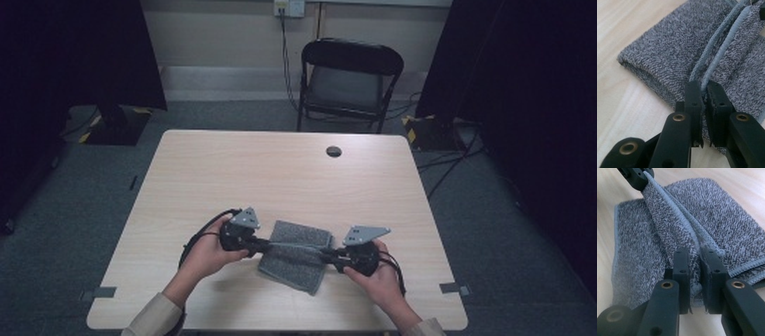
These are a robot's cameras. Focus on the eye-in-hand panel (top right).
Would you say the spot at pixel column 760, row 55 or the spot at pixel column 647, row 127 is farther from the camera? The spot at pixel column 760, row 55
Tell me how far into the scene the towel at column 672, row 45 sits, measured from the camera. 133 mm
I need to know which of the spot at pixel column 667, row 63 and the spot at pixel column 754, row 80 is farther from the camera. The spot at pixel column 754, row 80
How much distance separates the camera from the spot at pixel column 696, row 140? 78 mm
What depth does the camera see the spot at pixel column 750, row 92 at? 146 mm
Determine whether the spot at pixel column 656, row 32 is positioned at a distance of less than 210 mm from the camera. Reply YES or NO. YES
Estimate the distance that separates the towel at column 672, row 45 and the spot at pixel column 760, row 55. 104 mm
